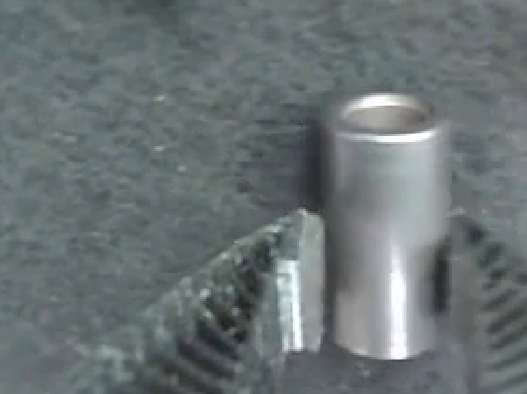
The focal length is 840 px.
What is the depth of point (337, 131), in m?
0.121
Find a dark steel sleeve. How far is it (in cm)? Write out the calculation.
Pixel: (385, 221)
Endpoints: (388, 94), (388, 359)
Apparent span = 359 - 94 = 265 px
True span ≈ 4.0 cm
Depth = focal length * true span / apparent span = 840 * 4.0 / 265 = 12.7 cm
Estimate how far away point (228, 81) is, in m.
0.138
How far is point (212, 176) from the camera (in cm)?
14.4
